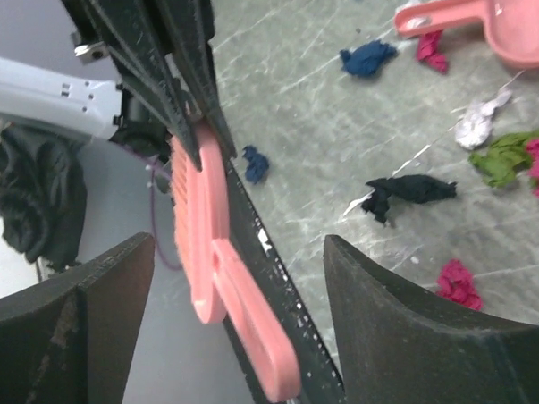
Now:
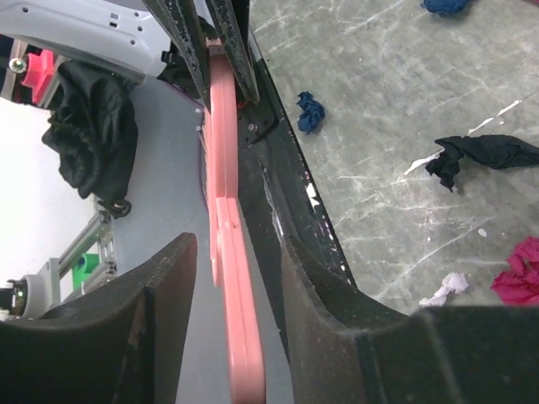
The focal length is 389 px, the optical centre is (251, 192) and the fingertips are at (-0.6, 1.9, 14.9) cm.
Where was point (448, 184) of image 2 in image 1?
[381, 220]
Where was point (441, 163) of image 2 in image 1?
[373, 202]
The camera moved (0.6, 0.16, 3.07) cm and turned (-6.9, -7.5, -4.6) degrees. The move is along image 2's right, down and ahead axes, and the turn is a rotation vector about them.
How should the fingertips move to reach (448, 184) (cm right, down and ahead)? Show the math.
Match in image 1: (381, 220)
Lens distortion: small
With the camera's turn undone = (381, 220) rotated by (6.9, 7.5, 4.6) degrees = (439, 186)
Disparity in x = 439 − 448 = -9 px, too small to triangulate
Depth by eye ≈ 34.3 cm
Right of the camera = (x − centre x) × depth ÷ focal length = (448 − 251) × 34.3 ÷ 389 = 17.4 cm
Down from the camera = (y − centre y) × depth ÷ focal length = (184 − 192) × 34.3 ÷ 389 = -0.7 cm
Offset = (right, down, depth) − fingertips = (17.4, -0.7, 34.3) − (-0.6, 1.9, 14.9) = (18.0, -2.6, 19.4) cm
Between the fingers? no
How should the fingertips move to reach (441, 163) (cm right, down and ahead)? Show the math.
Match in image 1: (373, 202)
Lens distortion: small
With the camera's turn undone = (373, 202) rotated by (6.9, 7.5, 4.6) degrees = (433, 167)
Disparity in x = 433 − 441 = -8 px, too small to triangulate
Depth by eye ≈ 34.0 cm
Right of the camera = (x − centre x) × depth ÷ focal length = (441 − 251) × 34.0 ÷ 389 = 16.6 cm
Down from the camera = (y − centre y) × depth ÷ focal length = (163 − 192) × 34.0 ÷ 389 = -2.5 cm
Offset = (right, down, depth) − fingertips = (16.6, -2.5, 34.0) − (-0.6, 1.9, 14.9) = (17.2, -4.4, 19.1) cm
Between the fingers? no
